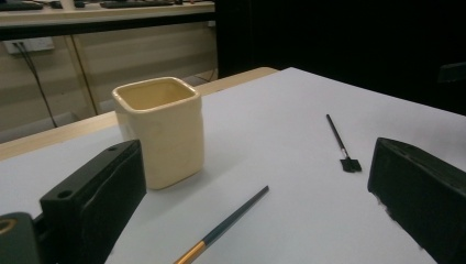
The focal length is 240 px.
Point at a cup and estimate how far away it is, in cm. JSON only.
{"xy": [159, 116], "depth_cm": 23.6}
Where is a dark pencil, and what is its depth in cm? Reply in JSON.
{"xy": [199, 248], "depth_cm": 22.3}
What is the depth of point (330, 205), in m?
0.28
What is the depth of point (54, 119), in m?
1.27
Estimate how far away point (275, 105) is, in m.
0.50
